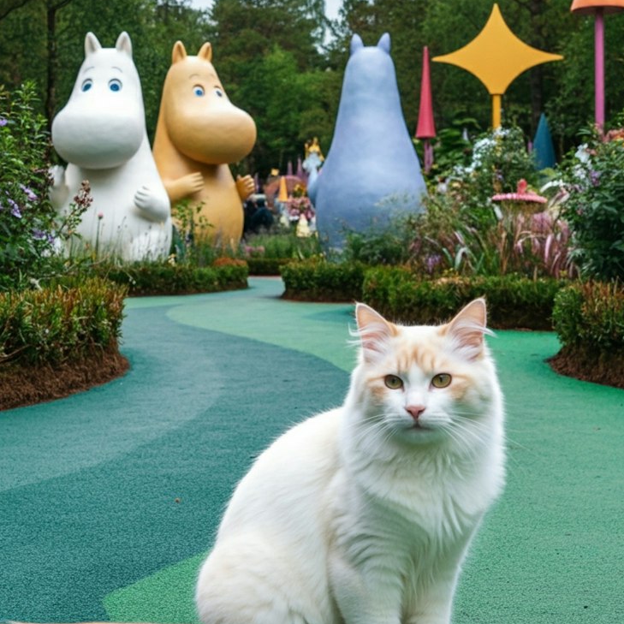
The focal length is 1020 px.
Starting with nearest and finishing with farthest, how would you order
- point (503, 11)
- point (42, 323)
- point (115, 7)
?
point (42, 323) < point (115, 7) < point (503, 11)

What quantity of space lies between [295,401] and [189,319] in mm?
5155

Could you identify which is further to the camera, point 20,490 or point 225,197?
point 225,197

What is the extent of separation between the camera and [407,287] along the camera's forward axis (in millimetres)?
9634

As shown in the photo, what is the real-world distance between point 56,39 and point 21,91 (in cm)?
2144

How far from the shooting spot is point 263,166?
175 ft

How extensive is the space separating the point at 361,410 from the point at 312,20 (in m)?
59.8

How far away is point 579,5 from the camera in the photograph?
459 inches

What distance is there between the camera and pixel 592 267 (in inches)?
310

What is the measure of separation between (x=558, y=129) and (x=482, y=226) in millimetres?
19965

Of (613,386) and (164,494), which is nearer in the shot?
(164,494)

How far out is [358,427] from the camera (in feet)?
7.09

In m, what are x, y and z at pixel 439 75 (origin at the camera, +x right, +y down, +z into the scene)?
(4.53, -8.41, 36.37)

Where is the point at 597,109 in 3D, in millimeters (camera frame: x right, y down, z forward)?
(3238, -2290, 11629)

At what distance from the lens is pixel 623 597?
2983 mm

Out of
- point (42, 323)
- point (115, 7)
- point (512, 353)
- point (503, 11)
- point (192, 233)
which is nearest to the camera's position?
point (42, 323)

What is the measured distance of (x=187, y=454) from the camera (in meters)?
4.95

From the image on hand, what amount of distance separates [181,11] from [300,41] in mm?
9001

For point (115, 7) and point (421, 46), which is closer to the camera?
point (115, 7)

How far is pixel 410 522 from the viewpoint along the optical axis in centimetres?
207

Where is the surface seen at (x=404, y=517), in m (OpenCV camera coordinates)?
(0.19, 0.42, 2.07)

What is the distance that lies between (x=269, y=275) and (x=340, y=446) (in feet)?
58.0

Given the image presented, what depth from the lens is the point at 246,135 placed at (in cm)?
1676
